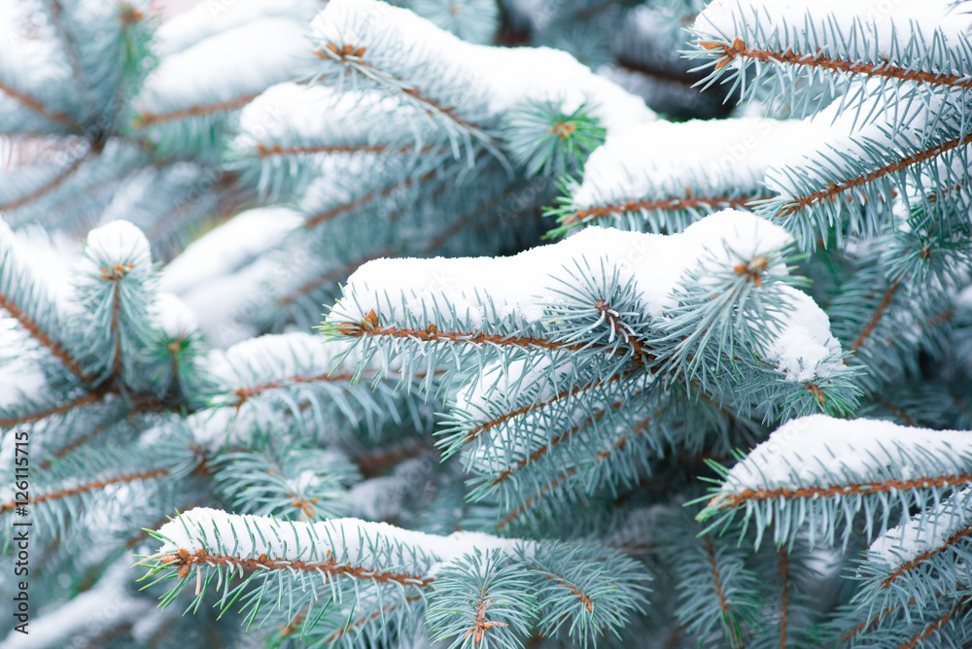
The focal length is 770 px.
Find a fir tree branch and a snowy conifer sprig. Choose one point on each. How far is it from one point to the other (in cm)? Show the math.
Fir tree branch: pixel (292, 565), depth ≈ 44.0 cm
Snowy conifer sprig: pixel (597, 352), depth ≈ 45.5 cm
Gap in the image plane ≈ 21.5 cm
Depth gap = 45.5 − 44.0 = 1.5 cm
Total distance = √(gap in the image plane² + depth gap²) = √(21.5² + 1.5²) = 21.6 cm
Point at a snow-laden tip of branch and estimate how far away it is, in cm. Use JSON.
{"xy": [538, 288], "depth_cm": 44.6}
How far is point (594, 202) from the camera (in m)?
0.56
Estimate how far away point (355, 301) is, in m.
0.42
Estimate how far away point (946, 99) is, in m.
0.46
